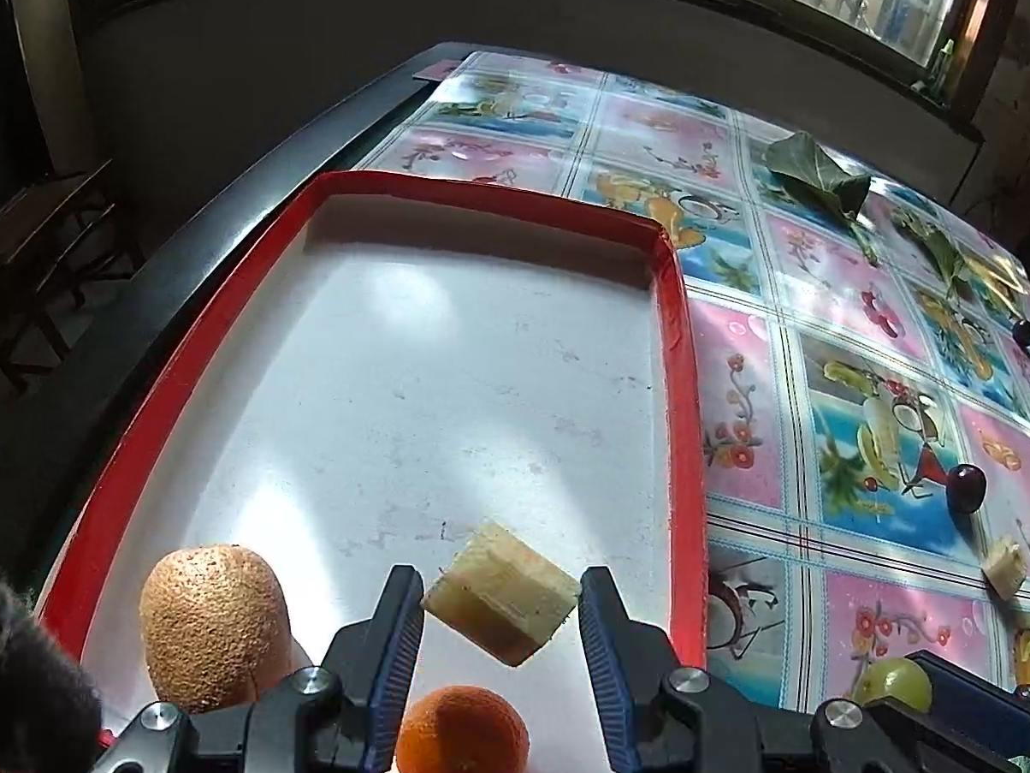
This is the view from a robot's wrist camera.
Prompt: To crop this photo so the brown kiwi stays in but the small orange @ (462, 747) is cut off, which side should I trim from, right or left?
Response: right

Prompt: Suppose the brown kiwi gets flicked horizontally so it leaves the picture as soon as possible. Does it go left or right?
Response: left

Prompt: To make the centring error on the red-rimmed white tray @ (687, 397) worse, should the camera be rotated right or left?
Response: left

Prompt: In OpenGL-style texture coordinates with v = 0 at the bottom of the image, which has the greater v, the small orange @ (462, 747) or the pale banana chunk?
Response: the pale banana chunk

